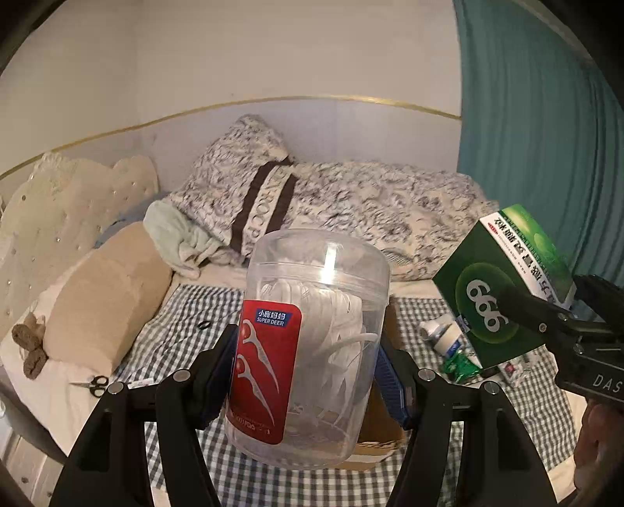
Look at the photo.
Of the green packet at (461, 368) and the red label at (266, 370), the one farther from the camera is the green packet.
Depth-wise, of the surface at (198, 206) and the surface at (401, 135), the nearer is the surface at (198, 206).
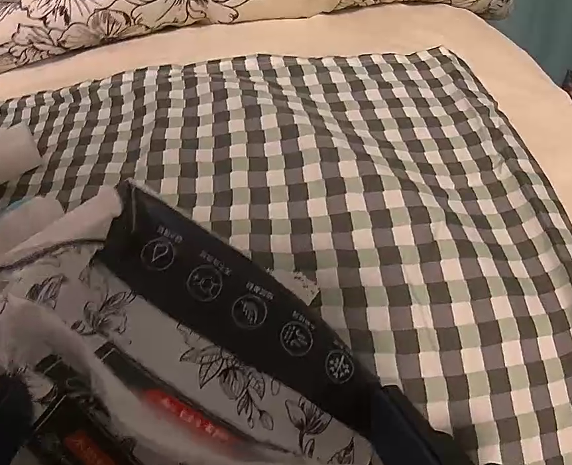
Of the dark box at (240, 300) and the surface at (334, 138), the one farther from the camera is the surface at (334, 138).
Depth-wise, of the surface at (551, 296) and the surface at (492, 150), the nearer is the surface at (551, 296).
